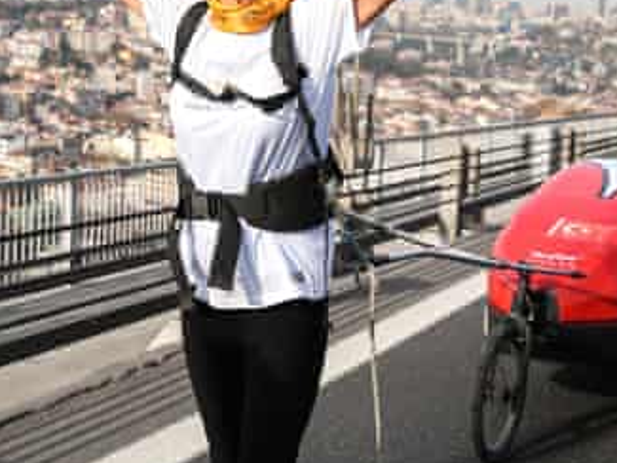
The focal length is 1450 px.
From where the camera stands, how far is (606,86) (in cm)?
4445

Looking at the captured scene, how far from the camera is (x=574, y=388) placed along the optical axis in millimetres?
7421

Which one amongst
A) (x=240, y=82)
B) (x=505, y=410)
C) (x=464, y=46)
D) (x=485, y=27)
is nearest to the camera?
(x=240, y=82)

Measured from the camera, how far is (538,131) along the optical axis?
64.8ft

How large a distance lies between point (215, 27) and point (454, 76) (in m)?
21.5

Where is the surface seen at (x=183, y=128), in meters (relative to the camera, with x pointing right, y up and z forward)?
(-0.30, 0.25, 3.46)

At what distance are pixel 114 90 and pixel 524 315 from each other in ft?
34.4

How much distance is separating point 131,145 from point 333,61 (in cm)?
907

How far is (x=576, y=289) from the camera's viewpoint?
21.4ft

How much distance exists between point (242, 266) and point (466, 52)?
75.2ft

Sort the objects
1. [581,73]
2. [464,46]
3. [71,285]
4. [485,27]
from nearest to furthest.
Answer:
[71,285]
[464,46]
[485,27]
[581,73]

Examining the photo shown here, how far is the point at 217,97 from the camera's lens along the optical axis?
3.42 metres

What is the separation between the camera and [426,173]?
14923mm

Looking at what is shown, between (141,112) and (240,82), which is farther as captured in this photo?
(141,112)

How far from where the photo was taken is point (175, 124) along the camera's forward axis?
3498mm

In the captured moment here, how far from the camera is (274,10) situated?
11.1 feet

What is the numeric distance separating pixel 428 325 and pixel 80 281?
2.35 meters

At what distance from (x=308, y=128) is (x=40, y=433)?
3136mm

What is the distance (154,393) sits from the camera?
692 centimetres

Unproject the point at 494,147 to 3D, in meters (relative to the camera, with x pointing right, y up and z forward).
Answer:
(2.18, 0.99, 17.07)

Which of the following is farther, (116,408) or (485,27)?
(485,27)

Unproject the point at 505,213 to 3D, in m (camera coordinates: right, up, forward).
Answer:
(2.39, 0.22, 17.65)

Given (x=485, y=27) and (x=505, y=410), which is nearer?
(x=505, y=410)
